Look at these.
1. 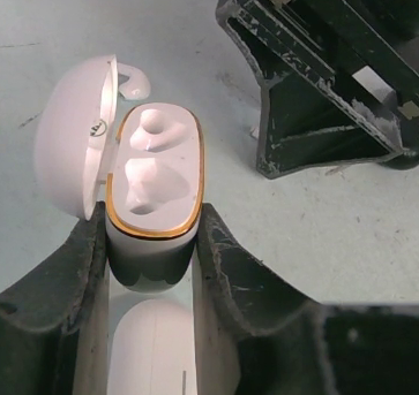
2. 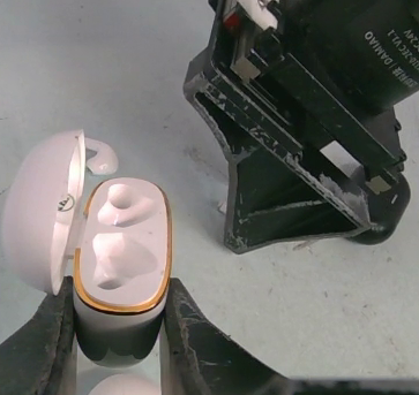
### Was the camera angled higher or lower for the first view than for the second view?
Lower.

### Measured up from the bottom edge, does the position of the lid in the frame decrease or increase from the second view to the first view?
Increase.

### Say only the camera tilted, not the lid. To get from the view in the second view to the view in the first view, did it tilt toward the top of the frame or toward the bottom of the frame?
Toward the bottom of the frame.

